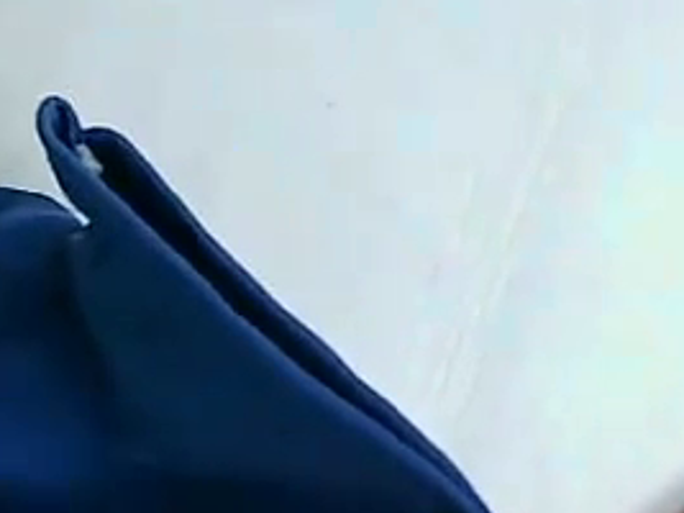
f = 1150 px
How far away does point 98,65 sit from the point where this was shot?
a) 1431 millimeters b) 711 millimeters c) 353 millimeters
c
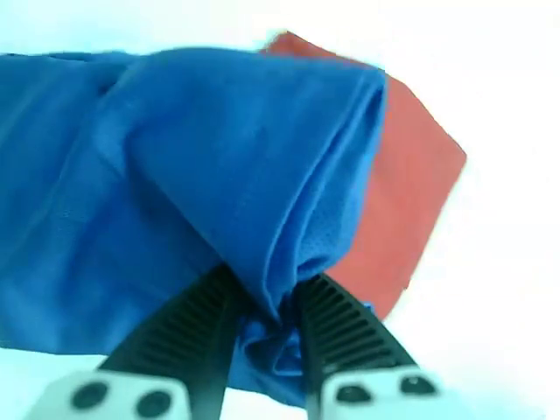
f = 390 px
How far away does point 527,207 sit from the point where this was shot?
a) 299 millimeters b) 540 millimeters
a
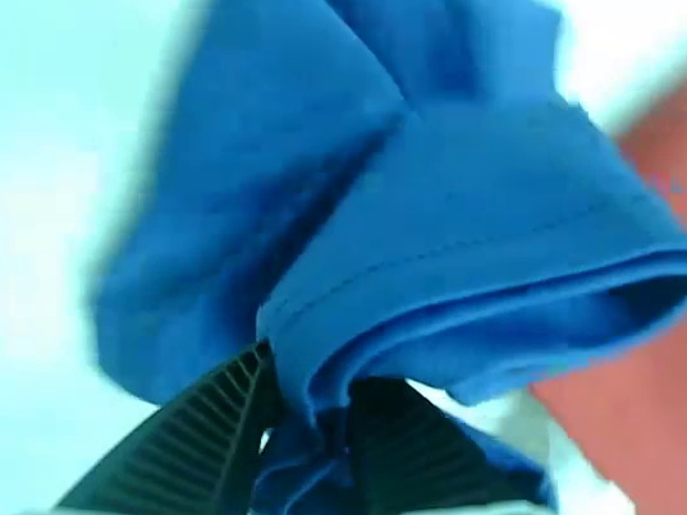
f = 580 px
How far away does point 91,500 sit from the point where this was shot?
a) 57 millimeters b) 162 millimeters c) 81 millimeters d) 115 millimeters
c
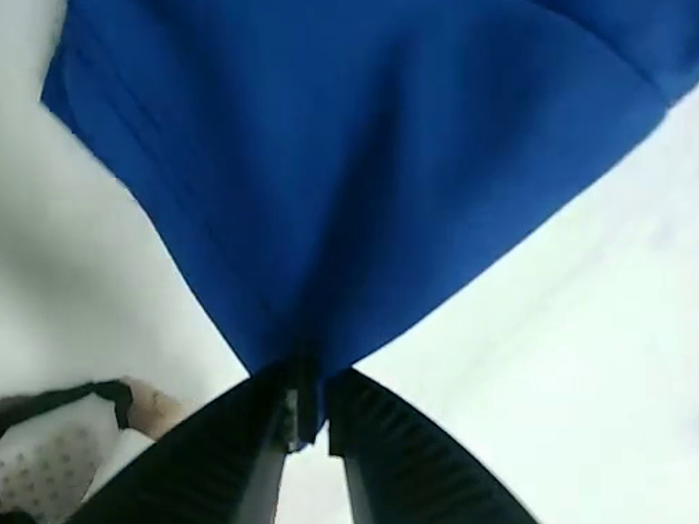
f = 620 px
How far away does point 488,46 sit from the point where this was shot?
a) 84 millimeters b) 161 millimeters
b
